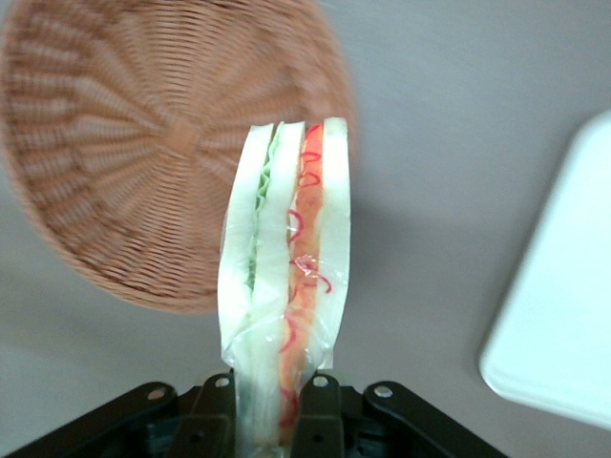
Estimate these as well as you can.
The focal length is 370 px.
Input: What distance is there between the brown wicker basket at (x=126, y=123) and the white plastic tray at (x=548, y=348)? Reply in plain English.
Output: Around 44 centimeters.
